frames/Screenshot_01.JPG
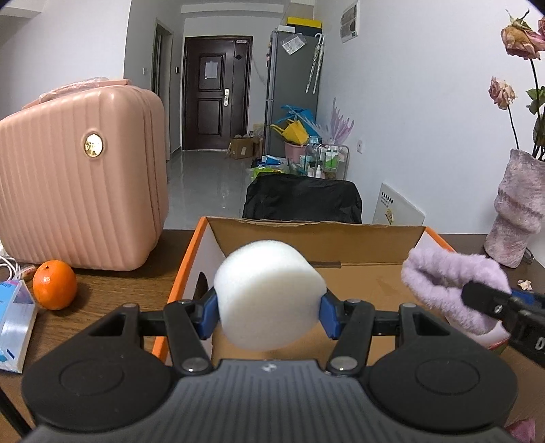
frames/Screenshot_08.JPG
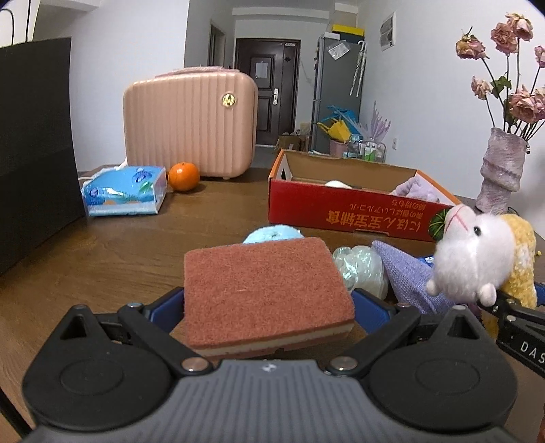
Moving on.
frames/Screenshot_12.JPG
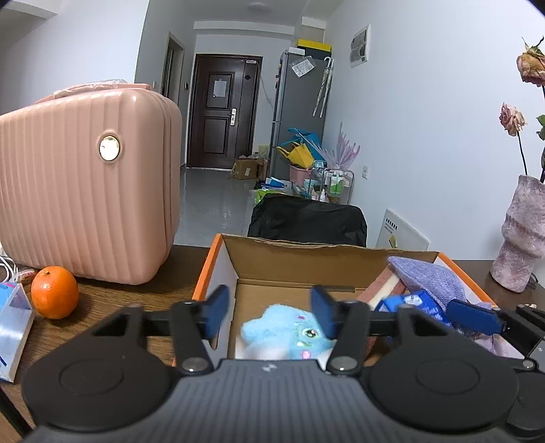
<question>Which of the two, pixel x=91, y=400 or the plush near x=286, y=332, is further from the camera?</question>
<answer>the plush near x=286, y=332</answer>
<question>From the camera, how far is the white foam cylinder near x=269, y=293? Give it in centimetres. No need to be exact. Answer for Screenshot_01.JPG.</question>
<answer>approximately 11 centimetres</answer>
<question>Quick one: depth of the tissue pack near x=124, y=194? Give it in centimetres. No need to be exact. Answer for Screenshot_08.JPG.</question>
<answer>approximately 36 centimetres</answer>
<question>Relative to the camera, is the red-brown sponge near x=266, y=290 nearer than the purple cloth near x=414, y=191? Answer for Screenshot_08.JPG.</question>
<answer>yes</answer>
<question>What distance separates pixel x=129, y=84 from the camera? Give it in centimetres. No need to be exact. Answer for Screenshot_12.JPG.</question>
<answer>approximately 25 centimetres</answer>
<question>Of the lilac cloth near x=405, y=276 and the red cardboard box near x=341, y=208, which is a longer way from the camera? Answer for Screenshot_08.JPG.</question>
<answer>the red cardboard box</answer>
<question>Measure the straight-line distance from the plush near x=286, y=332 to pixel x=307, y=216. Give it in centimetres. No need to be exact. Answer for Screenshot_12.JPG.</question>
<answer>approximately 88 centimetres</answer>
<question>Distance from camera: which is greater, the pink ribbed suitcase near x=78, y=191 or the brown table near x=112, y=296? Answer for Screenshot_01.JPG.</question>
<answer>the brown table</answer>
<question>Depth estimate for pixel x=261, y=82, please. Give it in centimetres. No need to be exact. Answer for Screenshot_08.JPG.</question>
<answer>approximately 415 centimetres</answer>
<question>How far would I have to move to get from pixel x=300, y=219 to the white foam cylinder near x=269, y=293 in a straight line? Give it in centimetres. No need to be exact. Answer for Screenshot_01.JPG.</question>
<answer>approximately 100 centimetres</answer>
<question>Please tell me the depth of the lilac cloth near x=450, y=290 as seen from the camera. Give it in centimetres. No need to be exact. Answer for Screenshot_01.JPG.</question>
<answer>approximately 16 centimetres</answer>
